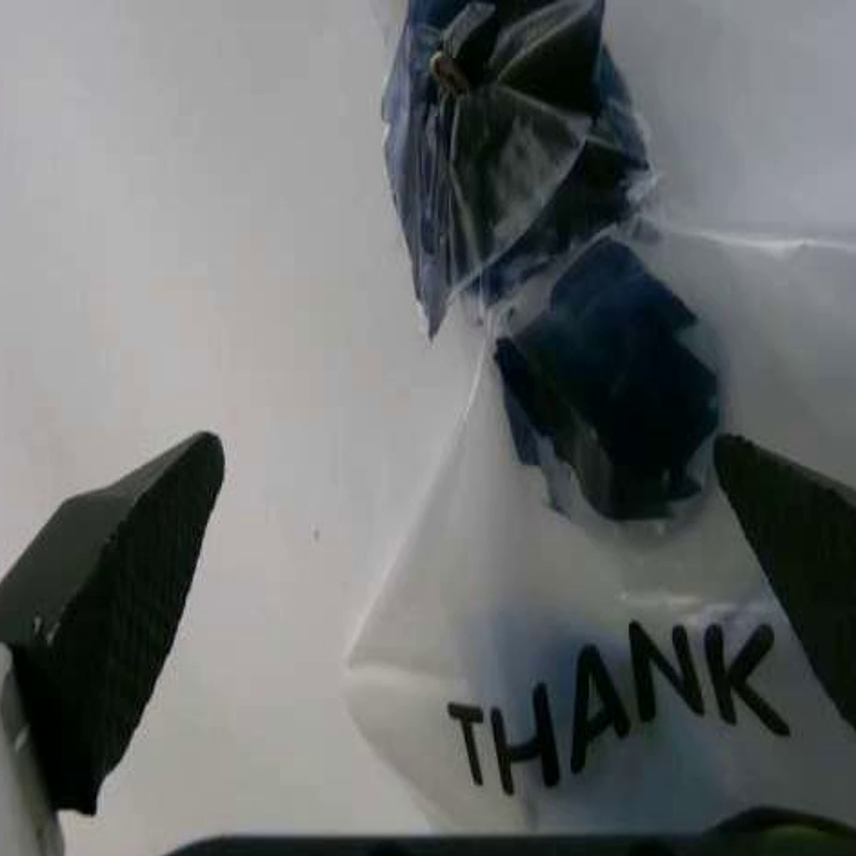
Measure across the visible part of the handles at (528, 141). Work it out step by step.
True size ≈ 5.6 cm
Opposite edges: (388, 175), (634, 117)
Apparent size = √((634 - 388)² + (175 - 117)²) = 253 px
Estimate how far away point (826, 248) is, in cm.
11.1
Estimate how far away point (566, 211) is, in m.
0.118
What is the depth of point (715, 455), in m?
0.121
